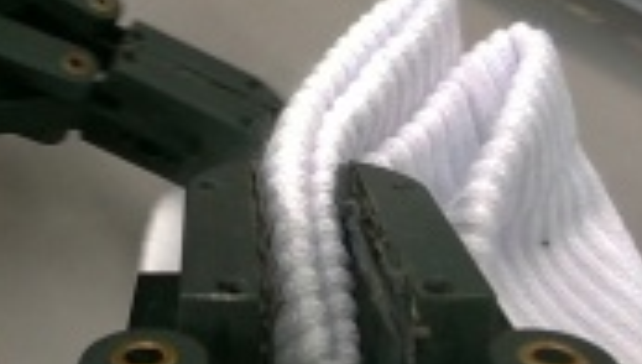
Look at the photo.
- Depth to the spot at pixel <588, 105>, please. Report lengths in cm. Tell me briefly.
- Roughly 20.5 centimeters from the viewpoint.
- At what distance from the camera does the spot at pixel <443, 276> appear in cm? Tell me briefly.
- Roughly 7.8 centimeters.
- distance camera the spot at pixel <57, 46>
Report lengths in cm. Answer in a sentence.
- The spot at pixel <57, 46> sits about 15.1 centimeters away.
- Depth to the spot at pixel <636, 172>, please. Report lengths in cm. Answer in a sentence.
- I'd estimate 19.2 centimeters.
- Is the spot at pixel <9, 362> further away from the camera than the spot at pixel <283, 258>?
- yes
